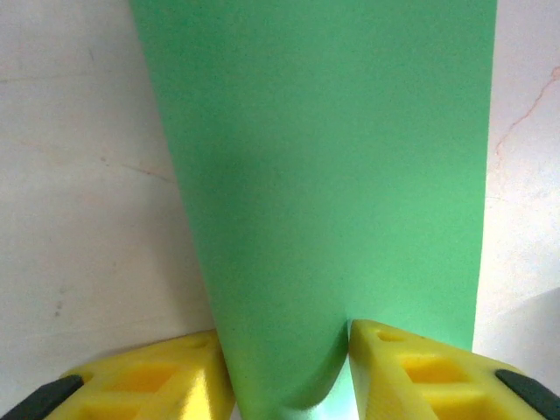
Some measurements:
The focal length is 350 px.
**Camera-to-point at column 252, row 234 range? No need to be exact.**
75 mm

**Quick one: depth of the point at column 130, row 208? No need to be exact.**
70 mm

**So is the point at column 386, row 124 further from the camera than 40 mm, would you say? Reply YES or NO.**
YES

